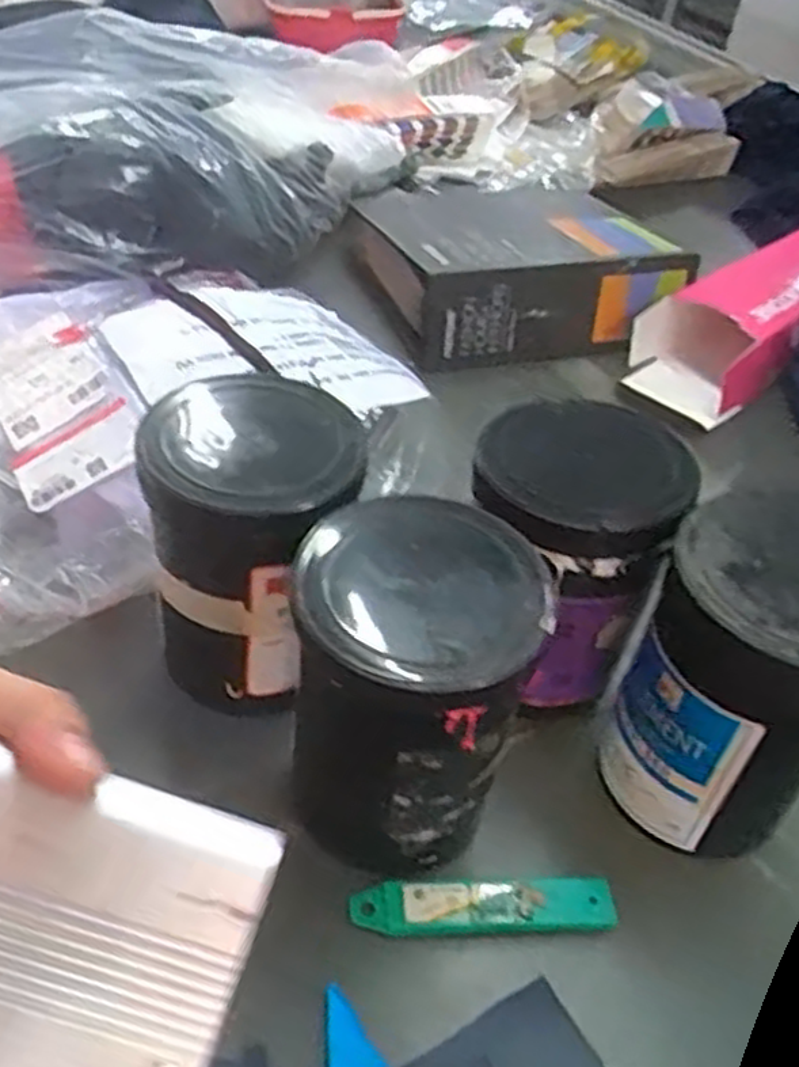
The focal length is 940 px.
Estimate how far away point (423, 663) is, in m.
0.396
